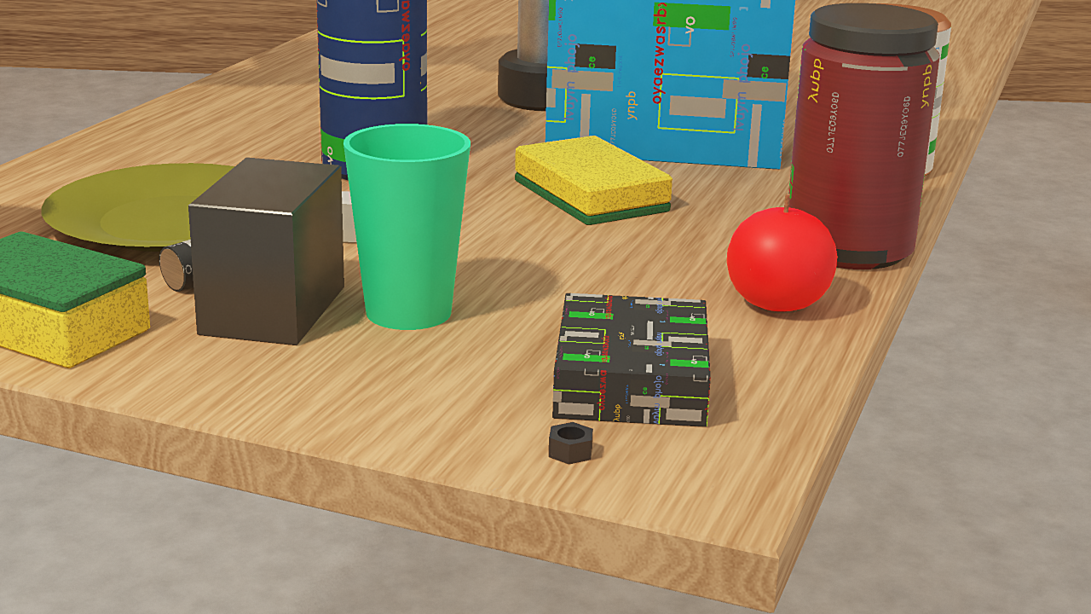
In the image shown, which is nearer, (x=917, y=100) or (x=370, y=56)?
(x=917, y=100)

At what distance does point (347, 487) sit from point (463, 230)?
0.30 meters

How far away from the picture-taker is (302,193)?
0.81 m

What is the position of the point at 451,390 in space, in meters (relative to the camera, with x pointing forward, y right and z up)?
(0.765, -0.046, -0.041)

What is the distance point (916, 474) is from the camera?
2231mm

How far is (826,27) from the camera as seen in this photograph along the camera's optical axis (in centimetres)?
88.3

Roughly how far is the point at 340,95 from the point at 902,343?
1.80 m

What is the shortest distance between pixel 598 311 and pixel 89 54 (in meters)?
3.60

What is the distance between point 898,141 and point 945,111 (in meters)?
0.38

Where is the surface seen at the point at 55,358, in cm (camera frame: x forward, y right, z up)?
(77.5, -24.3, -2.6)

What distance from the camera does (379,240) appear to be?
0.81 m

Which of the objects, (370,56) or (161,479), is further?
(161,479)

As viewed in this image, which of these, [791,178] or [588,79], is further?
[588,79]

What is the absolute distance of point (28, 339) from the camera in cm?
78.1

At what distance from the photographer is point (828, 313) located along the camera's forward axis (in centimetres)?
86.5

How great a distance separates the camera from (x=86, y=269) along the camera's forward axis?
0.80m

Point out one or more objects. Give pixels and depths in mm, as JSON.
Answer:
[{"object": "jar", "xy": [865, 128], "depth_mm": 886}, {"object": "block", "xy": [267, 250], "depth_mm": 788}]

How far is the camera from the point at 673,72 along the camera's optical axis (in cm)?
108.0
